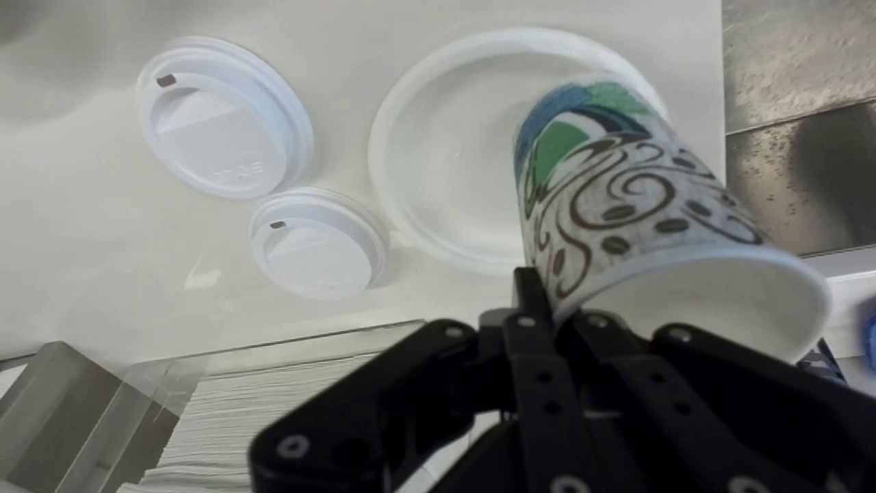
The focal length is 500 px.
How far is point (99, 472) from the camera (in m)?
0.41
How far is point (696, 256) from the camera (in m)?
0.12
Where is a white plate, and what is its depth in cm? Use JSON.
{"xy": [457, 105], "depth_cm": 24.2}
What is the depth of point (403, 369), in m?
0.11
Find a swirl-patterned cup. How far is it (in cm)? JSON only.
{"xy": [649, 248], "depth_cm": 12.3}
